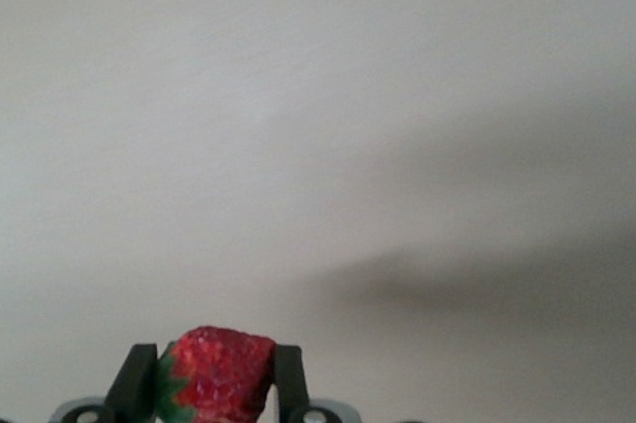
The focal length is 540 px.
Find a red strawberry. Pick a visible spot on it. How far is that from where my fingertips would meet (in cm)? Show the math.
Where the fingertips would meet: at (218, 376), depth ≈ 16.4 cm
Red strawberry: at (217, 372), depth ≈ 14.3 cm
Forward = object depth - fingertip depth = 14.3 - 16.4 = -2.1 cm
Right of the fingertips ≈ 0.1 cm
Down from the fingertips ≈ -0.9 cm
Distance = sqrt(forward^2 + right^2 + down^2) = sqrt((-2.1)^2 + 0.1^2 + (-0.9)^2) = 2.3 cm
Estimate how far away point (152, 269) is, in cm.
28.0
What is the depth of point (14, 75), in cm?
28.6
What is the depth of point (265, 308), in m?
0.27
